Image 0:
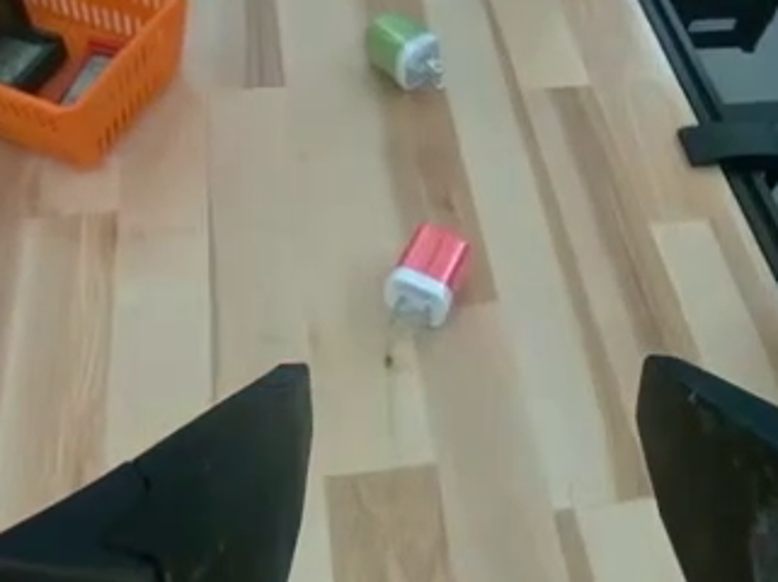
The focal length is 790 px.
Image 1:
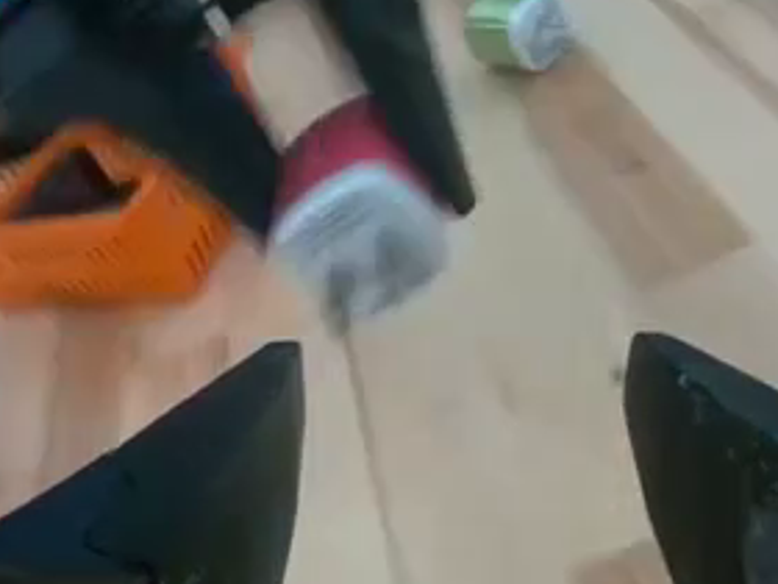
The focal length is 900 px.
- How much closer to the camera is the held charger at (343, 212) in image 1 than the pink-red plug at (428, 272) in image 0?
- 7.2 inches
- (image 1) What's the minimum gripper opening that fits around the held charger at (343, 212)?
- 1.2 inches
